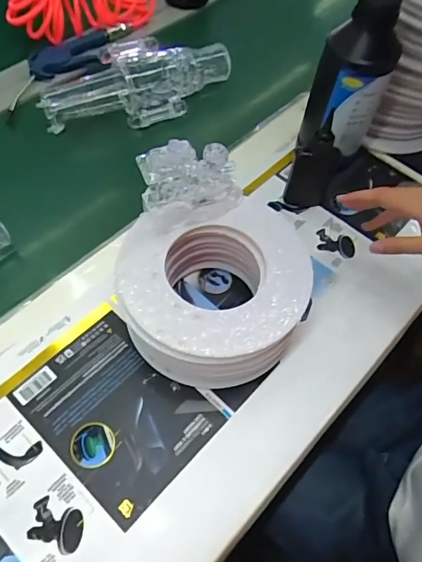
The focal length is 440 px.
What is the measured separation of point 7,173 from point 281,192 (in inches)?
15.92

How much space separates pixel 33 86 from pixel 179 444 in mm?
602

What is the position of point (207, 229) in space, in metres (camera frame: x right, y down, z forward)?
(-0.004, -0.055, 0.476)

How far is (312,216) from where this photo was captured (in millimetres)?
595

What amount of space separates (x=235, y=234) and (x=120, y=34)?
53.4cm

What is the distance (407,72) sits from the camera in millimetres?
561

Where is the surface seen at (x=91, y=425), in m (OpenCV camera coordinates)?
(-0.121, 0.146, 0.440)

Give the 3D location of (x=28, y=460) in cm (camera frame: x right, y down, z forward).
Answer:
(-17.8, 17.4, 42.3)

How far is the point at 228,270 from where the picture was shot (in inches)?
21.03

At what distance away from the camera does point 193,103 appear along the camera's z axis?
27.60 inches

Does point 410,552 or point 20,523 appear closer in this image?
point 20,523

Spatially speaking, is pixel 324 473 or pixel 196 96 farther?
pixel 196 96

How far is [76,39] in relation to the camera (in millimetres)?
751

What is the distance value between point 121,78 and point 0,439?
51.8 cm

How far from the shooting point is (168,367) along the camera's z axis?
1.509ft

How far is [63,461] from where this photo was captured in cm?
42.3

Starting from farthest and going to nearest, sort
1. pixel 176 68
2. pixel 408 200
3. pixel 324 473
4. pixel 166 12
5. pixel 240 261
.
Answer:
1. pixel 166 12
2. pixel 176 68
3. pixel 324 473
4. pixel 240 261
5. pixel 408 200

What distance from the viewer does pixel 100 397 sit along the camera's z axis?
17.89 inches

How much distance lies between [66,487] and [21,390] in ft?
0.363

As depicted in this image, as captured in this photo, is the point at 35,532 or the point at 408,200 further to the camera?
the point at 408,200

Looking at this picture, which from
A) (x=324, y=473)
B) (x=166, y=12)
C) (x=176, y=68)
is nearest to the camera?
(x=324, y=473)

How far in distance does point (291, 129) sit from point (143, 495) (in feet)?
1.769

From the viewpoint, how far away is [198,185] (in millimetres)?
439
